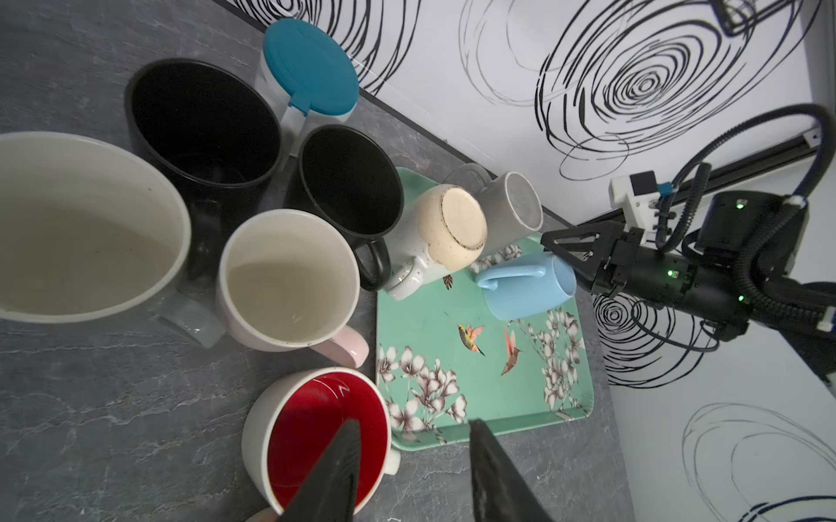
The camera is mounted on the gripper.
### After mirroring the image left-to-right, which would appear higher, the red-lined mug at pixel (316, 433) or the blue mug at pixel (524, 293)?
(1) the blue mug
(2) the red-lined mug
(1)

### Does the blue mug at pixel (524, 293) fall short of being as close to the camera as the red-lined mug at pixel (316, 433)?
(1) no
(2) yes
(2)

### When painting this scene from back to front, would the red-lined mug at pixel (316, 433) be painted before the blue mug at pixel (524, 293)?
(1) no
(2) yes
(1)

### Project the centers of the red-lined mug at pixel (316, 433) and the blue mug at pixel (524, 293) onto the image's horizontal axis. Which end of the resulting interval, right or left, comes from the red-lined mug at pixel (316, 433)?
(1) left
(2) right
(1)

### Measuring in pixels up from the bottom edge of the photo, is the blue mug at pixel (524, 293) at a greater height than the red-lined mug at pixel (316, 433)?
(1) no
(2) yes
(2)

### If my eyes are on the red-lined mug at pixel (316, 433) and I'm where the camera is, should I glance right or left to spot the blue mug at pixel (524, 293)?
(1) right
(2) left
(1)

